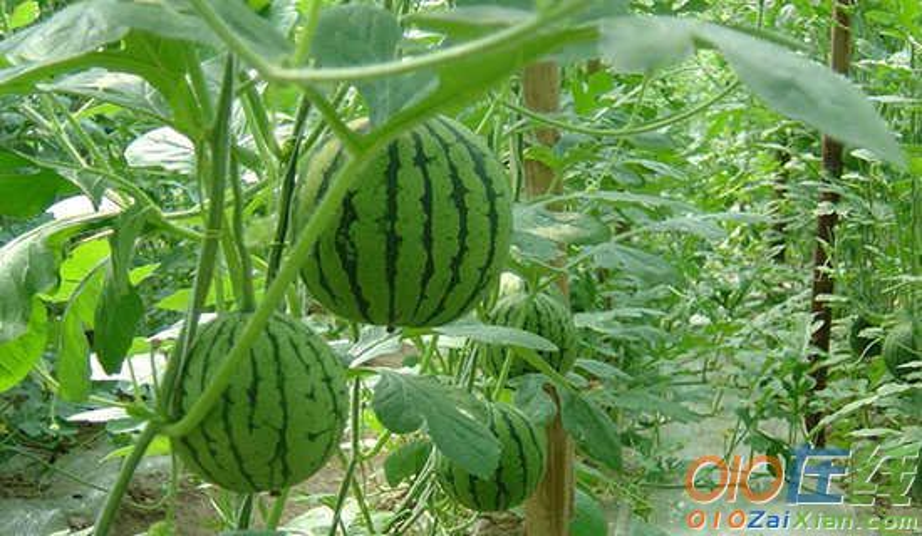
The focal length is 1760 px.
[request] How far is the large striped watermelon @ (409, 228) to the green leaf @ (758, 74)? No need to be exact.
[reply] ~18 inches
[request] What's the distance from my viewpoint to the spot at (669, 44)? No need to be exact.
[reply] ~33 inches
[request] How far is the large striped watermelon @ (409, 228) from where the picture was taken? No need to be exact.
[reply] ~51 inches
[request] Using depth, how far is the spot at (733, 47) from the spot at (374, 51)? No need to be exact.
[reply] ~13 inches
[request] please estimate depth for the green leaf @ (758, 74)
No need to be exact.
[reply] ~34 inches
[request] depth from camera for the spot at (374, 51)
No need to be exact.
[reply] ~45 inches
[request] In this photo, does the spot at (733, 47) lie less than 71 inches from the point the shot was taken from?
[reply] yes
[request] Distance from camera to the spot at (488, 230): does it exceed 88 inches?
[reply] no
